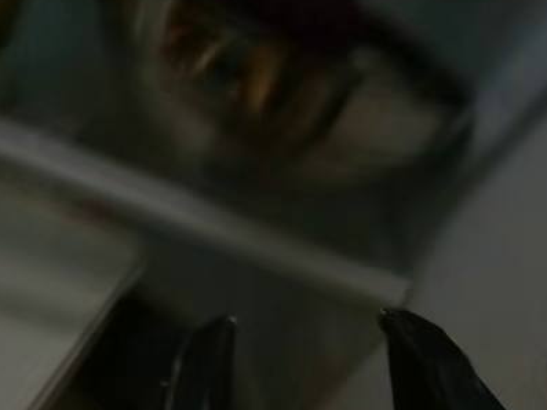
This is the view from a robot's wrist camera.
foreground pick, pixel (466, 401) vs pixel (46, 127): Pixel (466, 401).
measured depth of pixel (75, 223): 29.7 centimeters.
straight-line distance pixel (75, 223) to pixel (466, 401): 25.9 centimeters.
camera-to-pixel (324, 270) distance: 23.1 centimeters.
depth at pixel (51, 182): 20.8 centimeters.
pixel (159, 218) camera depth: 21.2 centimeters.
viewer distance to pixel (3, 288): 25.1 centimeters.
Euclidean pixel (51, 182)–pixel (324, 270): 11.3 centimeters.
